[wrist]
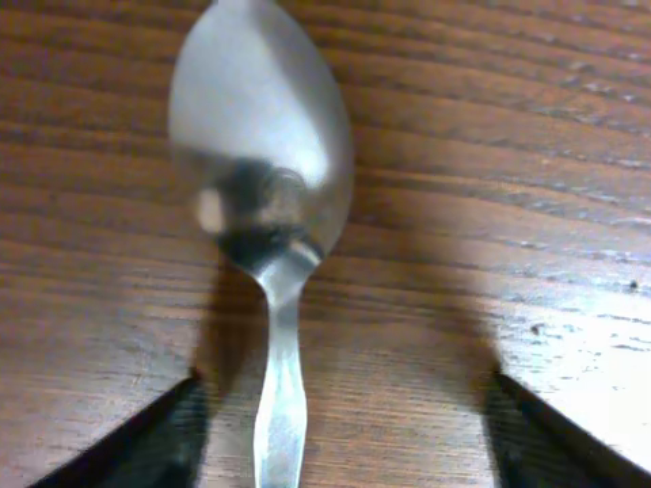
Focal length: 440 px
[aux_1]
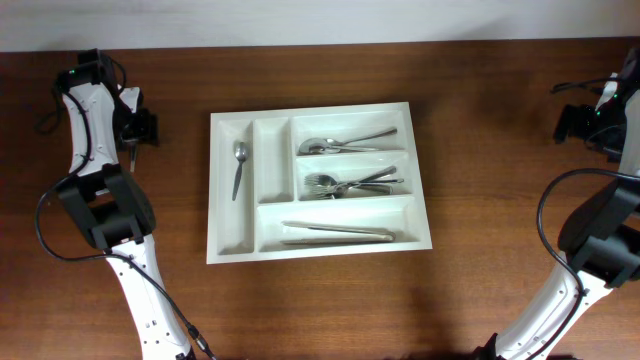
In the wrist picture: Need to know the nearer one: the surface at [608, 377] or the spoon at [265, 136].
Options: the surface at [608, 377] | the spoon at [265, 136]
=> the spoon at [265, 136]
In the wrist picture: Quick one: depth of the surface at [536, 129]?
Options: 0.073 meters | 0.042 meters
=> 0.073 meters
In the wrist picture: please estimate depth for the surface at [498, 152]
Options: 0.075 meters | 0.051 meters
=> 0.075 meters
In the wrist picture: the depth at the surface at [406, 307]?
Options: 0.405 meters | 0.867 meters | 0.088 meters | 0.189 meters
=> 0.088 meters
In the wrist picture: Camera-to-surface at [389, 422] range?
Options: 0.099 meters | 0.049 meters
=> 0.099 meters
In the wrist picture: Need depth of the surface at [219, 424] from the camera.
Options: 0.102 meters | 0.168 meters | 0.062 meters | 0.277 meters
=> 0.102 meters
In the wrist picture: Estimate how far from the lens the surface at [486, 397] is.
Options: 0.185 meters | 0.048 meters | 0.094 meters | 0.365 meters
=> 0.094 meters
